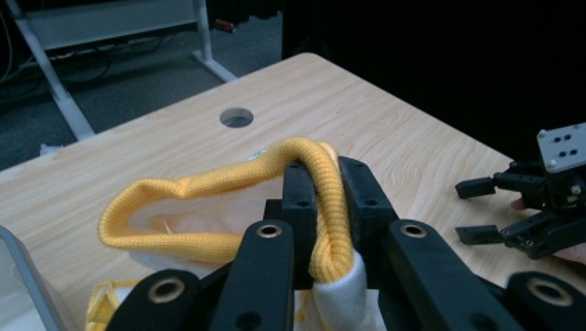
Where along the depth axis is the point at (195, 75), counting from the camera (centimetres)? approximately 163.4 cm
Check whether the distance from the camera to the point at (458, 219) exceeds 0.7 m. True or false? false
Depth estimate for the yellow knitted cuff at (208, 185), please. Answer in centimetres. approximately 13.0 cm
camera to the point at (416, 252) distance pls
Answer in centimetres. approximately 6.4 cm
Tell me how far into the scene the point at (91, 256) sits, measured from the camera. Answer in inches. approximately 11.1 in
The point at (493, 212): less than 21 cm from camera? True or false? false
